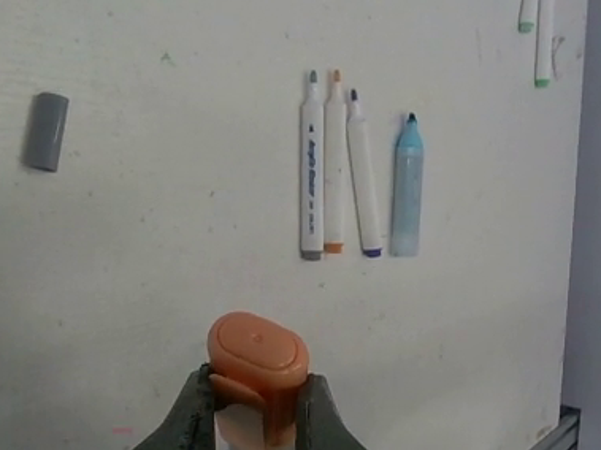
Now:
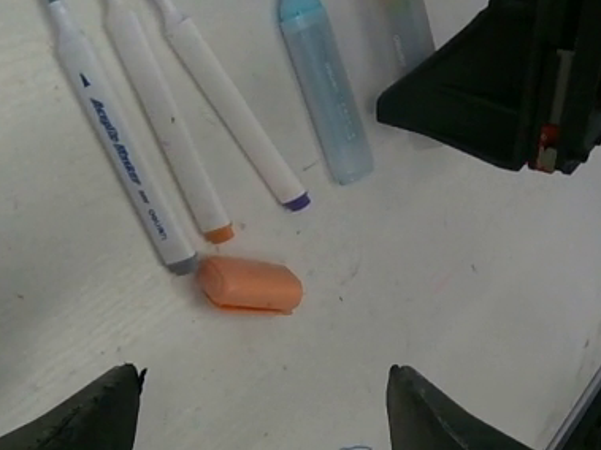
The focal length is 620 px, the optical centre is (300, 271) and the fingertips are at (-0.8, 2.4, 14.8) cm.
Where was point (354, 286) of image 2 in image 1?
[379, 325]
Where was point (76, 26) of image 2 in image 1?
[319, 99]
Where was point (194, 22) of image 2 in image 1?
[367, 125]
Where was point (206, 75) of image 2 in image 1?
[360, 155]
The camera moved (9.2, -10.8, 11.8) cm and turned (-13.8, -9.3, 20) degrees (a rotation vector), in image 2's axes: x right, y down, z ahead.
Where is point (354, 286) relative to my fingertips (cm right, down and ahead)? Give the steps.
Match in image 1: (379, 325)
Lens distortion: small
With the camera's turn undone = (379, 325) rotated by (13.8, 9.3, -20) degrees = (473, 127)
Parallax in y = 127 - 286 = -159 px
Pixels from centre = 127 - 271 = -144 px
Depth = (focal length × move down - pixels from centre × move ahead) / parallax = (620 × (-10.8) - (-144) × 11.8) / (-159) = (-6696 - (-1699.2)) / (-159) = -4996.8 / (-159) = 31.4 cm
Right of the camera = (x - centre x) × depth / focal length = (354 - 300) × 31.4 / 620 = 2.7 cm
Down from the camera = (y - centre y) × depth / focal length = (286 - 271) × 31.4 / 620 = 0.8 cm
Offset = (right, down, depth) - fingertips = (2.7, 0.8, 31.4) - (-0.8, 2.4, 14.8) = (3.5, -1.6, 16.6) cm
Between the fingers? no
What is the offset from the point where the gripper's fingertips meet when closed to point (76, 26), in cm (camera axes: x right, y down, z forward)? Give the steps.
Match in image 1: (319, 99)
Lens distortion: small
With the camera's turn undone = (319, 99) rotated by (13.8, 9.3, -20) degrees = (331, -91)
Parallax in x = 331 - 76 = 255 px
Pixels from centre = 331 - 300 = 31 px
Depth = (focal length × move right - pixels from centre × move ahead) / parallax = (620 × 9.2 - 31 × 11.8) / 255 = (5704 - 365.8) / 255 = 5338.2 / 255 = 20.9 cm
Right of the camera = (x - centre x) × depth / focal length = (76 - 300) × 20.9 / 620 = -7.6 cm
Down from the camera = (y - centre y) × depth / focal length = (26 - 271) × 20.9 / 620 = -8.3 cm
Offset = (right, down, depth) - fingertips = (-7.6, -8.3, 20.9) - (-0.8, 2.4, 14.8) = (-6.8, -10.7, 6.1) cm
Between the fingers? no
